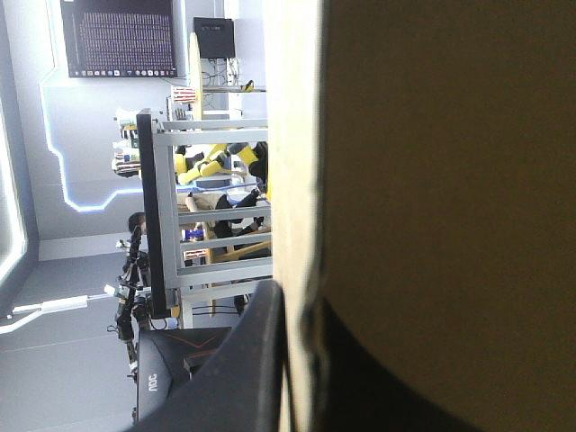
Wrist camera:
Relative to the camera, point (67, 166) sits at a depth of 6.11 metres.
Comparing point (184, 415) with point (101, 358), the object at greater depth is point (101, 358).
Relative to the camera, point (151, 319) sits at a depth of 2.32 metres.
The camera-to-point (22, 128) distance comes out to 5.92 metres.
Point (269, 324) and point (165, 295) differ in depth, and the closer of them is point (269, 324).
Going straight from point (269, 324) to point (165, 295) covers 2.07 metres.
